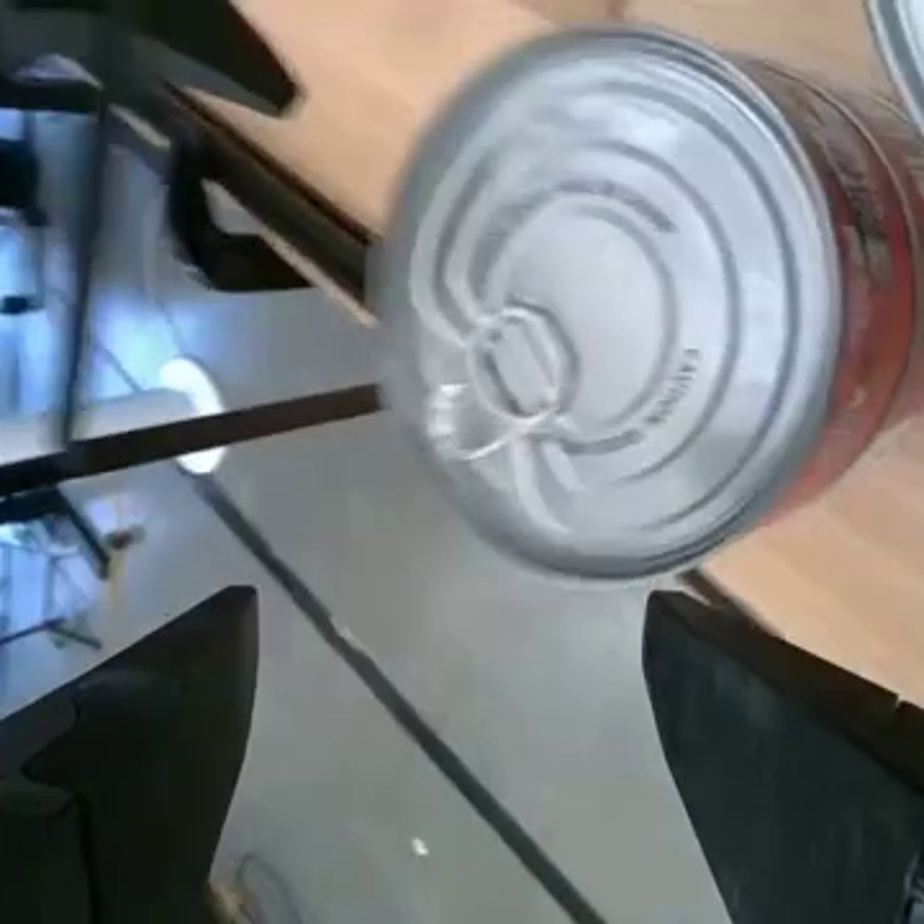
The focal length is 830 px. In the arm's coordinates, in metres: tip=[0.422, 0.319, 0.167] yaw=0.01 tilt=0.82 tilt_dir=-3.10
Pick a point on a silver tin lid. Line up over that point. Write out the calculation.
Silver tin lid: pixel (612, 291)
Where the gripper would land: (630, 520)
Error right in the image ~ -0.009 m
Error up in the image ~ 0.036 m
Image right, in the arm's axes = (cos(yaw), sin(yaw)) = (cos(0.01), sin(0.01)) = (1.000, 0.010)
Image up, in the arm's axes = (-sin(yaw), cos(yaw)) = (-0.010, 1.000)
Move = error right * image right + error up * image up = -0.009 * (1.000, 0.010) + 0.036 * (-0.010, 1.000) = (-0.009, 0.036) m
Goal = tip + move = (0.422, 0.319) + (-0.009, 0.036) = (0.413, 0.355) m
Length of the move = sqrt((-0.009)**2 + 0.036**2) = 0.037 m
Lined up before the move (within 0.02 m)? 0.037 >= 0.02, so no
